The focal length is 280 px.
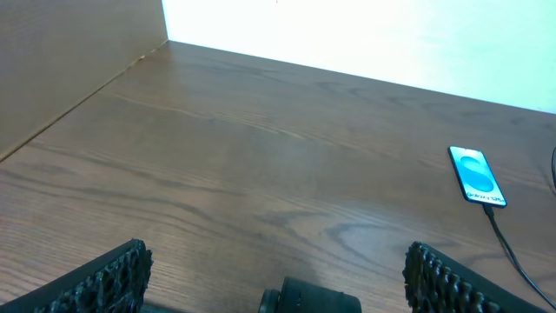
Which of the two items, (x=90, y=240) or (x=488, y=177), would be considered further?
(x=488, y=177)

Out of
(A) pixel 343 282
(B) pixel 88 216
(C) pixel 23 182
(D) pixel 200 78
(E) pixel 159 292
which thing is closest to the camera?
(E) pixel 159 292

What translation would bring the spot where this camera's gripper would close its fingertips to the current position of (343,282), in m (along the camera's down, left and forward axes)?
(0.144, -0.091, 0.303)

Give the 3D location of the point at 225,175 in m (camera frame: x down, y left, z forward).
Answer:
(0.034, 0.101, 0.521)

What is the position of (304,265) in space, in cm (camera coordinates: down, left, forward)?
(15.8, -3.5, 41.0)

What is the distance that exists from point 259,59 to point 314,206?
55.7 cm

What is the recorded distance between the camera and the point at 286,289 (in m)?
0.222

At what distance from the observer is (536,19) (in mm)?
680

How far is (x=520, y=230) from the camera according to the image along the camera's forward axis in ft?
1.598

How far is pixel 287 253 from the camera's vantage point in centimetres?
42.1

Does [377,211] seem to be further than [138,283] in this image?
Yes

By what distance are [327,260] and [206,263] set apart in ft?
0.581

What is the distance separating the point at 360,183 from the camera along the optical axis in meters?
0.536

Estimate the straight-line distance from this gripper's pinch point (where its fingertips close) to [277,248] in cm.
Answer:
34.7

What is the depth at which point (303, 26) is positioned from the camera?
0.795 m

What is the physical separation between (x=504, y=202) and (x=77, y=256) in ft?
2.356

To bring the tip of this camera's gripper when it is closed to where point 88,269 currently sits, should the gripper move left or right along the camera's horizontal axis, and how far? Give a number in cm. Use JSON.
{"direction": "left", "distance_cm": 4.7}

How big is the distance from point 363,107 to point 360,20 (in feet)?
0.791

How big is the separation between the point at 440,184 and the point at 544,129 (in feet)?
1.410

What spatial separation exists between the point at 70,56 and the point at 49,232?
386mm

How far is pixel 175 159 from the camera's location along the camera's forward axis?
53.9 cm

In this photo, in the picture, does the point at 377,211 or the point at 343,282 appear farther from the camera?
the point at 377,211

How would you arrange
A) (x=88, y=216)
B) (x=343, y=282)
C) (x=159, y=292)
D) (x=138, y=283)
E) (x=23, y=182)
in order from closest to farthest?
(x=138, y=283), (x=159, y=292), (x=343, y=282), (x=88, y=216), (x=23, y=182)

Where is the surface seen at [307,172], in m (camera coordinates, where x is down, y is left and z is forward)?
(0.031, -0.051, 0.545)

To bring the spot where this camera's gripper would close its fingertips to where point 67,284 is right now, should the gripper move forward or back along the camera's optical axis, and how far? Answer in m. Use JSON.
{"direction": "back", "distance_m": 0.032}

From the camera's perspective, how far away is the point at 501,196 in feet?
1.749

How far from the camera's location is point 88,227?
1.389ft
